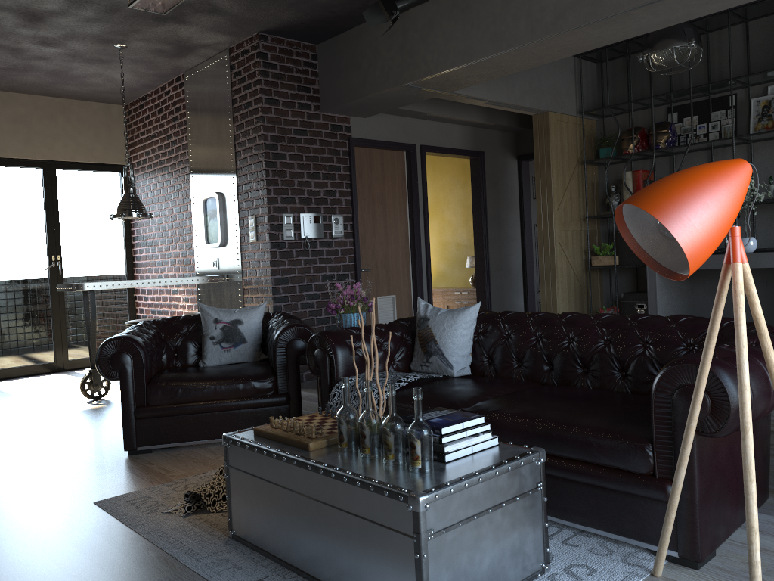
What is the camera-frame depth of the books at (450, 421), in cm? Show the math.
Edges: (431, 428), (481, 415)
Real span across the view ≈ 20.2 cm
Span in pixels = √((481 − 431)² + (428 − 415)²) = 52 px
Focal length ≈ 670 px
Distance from the camera = focal length × real span / span in pixels = 670 × 20.2 / 52 = 260.3 cm
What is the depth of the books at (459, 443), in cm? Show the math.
Edges: (432, 448), (493, 437)
Real span across the view ≈ 23.8 cm
Span in pixels = √((493 − 432)² + (448 − 437)²) = 62 px
Distance from the camera = focal length × real span / span in pixels = 670 × 23.8 / 62 = 257.2 cm
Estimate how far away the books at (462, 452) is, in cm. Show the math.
Edges: (433, 459), (498, 442)
Real span across the view ≈ 25.8 cm
Span in pixels = √((498 − 433)² + (459 − 442)²) = 67 px
Distance from the camera = focal length × real span / span in pixels = 670 × 25.8 / 67 = 258.0 cm
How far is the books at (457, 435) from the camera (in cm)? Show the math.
Edges: (433, 438), (490, 430)
Real span across the view ≈ 22.1 cm
Span in pixels = √((490 − 433)² + (438 − 430)²) = 58 px
Distance from the camera = focal length × real span / span in pixels = 670 × 22.1 / 58 = 255.3 cm
